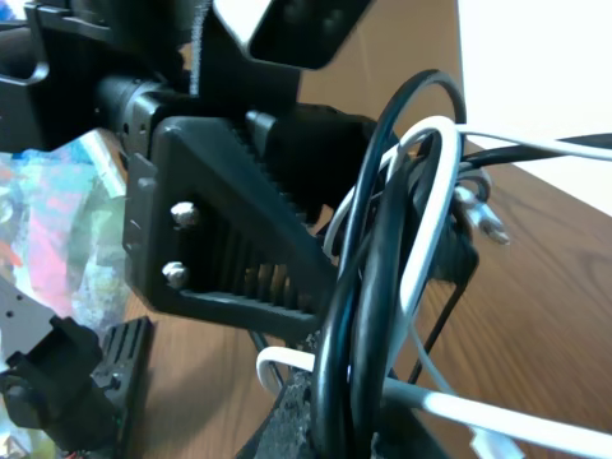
Question: distance from camera to the spot at pixel 375,29?
Answer: Around 856mm.

Question: Looking at this photo, what's the depth of the spot at pixel 56,323?
Answer: Roughly 424mm.

Question: Pick the farther one: the spot at pixel 176,402 or the spot at pixel 496,56.
Answer: The spot at pixel 496,56, by depth.

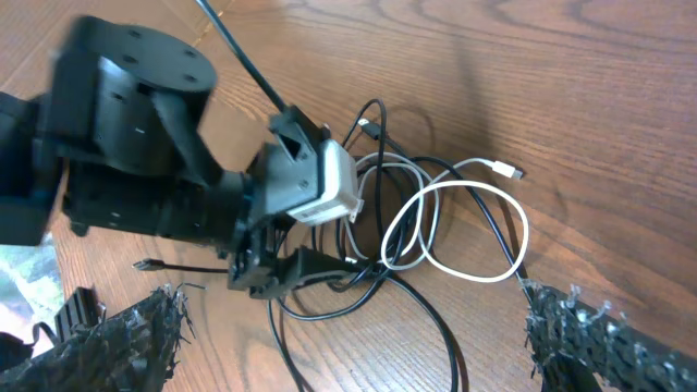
Question: distance from camera to the spot at pixel 373,112?
Answer: Around 428mm.

Question: Looking at this photo, what's the depth of the spot at pixel 84,175?
Answer: Roughly 197mm.

Question: Pick the farther one: the spot at pixel 206,84 or the spot at pixel 406,284.
Answer: The spot at pixel 406,284, by depth.

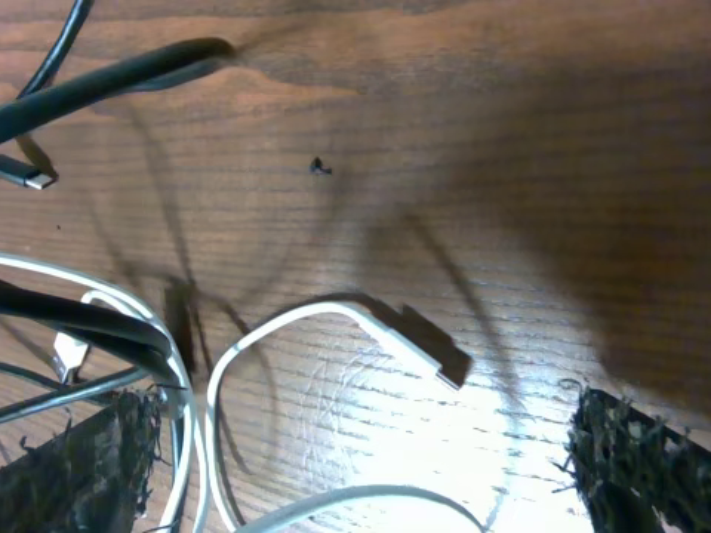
Question: distance from camera to the spot at pixel 311,324?
Answer: Around 146mm.

Question: Looking at this photo, what's the depth of the spot at pixel 603,314?
Answer: Roughly 111mm.

Question: Pick the farther one: the spot at pixel 560,465 or the spot at pixel 18,68.
Answer: The spot at pixel 18,68, by depth.

